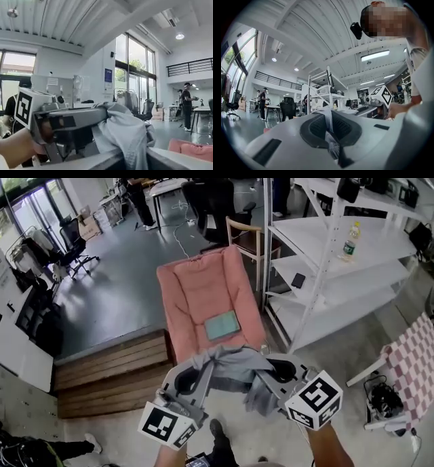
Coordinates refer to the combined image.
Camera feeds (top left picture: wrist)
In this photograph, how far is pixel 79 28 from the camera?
7.424 ft

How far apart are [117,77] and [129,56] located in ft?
4.515

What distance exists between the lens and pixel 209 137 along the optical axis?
1.451 metres

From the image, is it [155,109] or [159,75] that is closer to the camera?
[155,109]

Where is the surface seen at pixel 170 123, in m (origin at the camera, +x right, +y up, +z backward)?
(2.886, -1.765, -3.720)

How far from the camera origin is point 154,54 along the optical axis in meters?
6.172

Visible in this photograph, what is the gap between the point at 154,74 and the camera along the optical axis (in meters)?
5.902

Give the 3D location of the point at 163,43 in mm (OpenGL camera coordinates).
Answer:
(3660, 2938, -5774)

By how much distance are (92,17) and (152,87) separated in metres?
5.099

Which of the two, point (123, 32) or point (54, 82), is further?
point (54, 82)

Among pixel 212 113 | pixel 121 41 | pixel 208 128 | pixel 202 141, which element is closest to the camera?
pixel 212 113

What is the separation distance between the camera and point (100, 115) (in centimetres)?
16.3

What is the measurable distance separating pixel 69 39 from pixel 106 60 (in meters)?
1.409

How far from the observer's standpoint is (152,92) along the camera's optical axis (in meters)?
5.631

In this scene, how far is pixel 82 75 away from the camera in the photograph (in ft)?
10.143

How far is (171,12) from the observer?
11.977 ft

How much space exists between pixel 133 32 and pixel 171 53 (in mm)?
3561

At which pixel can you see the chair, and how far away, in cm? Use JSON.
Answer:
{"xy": [204, 149], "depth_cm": 51.4}
